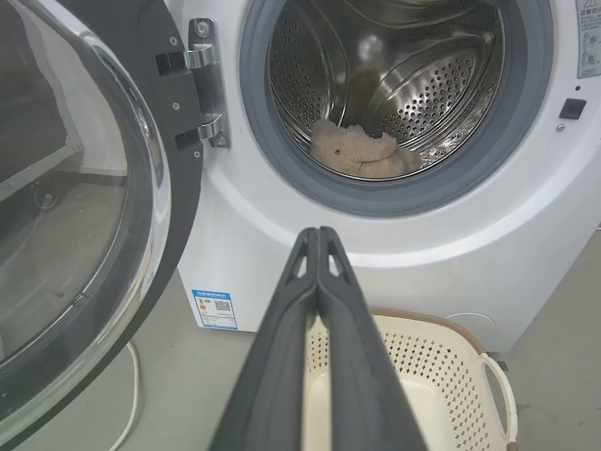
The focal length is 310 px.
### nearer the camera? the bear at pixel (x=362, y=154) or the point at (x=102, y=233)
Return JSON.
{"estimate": "point at (x=102, y=233)"}

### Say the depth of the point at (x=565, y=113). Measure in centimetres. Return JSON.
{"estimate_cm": 30.9}

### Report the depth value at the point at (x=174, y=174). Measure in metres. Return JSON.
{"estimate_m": 0.325}

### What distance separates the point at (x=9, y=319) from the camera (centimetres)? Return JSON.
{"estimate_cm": 26.8}

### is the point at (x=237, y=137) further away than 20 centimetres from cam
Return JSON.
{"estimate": true}

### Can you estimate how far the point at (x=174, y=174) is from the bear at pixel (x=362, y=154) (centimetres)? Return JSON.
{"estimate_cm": 33.4}

